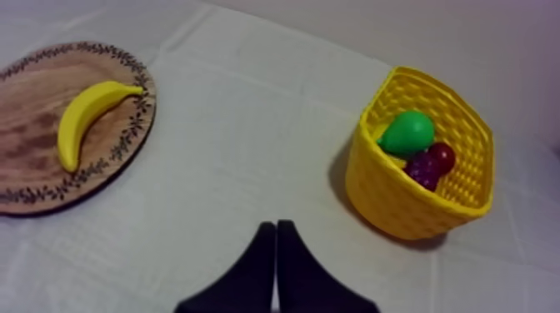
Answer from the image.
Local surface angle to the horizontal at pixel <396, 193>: 80°
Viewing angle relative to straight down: 40°
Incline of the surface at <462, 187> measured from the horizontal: 75°
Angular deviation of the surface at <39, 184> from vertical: 80°
